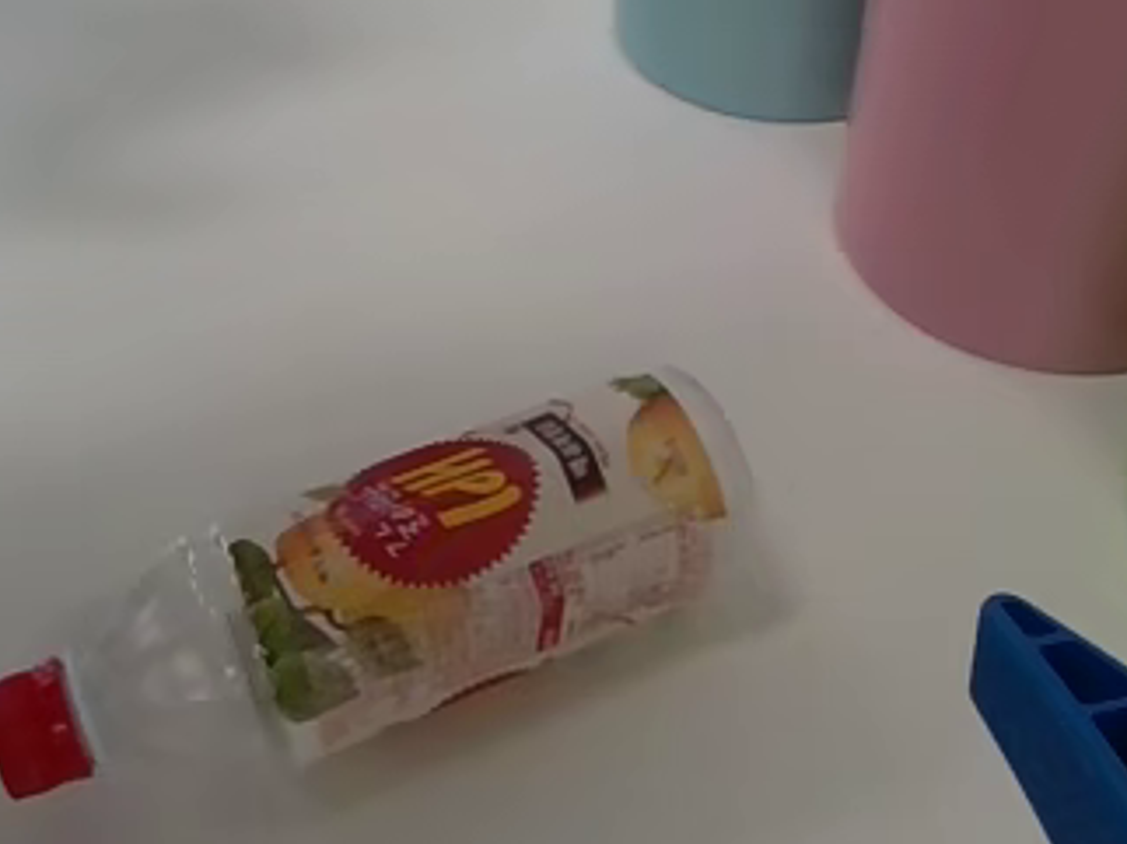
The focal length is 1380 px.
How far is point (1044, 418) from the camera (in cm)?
46.3
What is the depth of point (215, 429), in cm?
46.8
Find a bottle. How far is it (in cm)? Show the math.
Pixel: (393, 590)
Endpoints: (319, 487), (414, 720)
Span in pixels = √((414 − 319)² + (720 − 487)²) = 252 px
Actual span ≈ 6.7 cm
Distance = focal length × actual span / span in pixels = 1380 × 6.7 / 252 = 36.7 cm
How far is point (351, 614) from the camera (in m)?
0.347
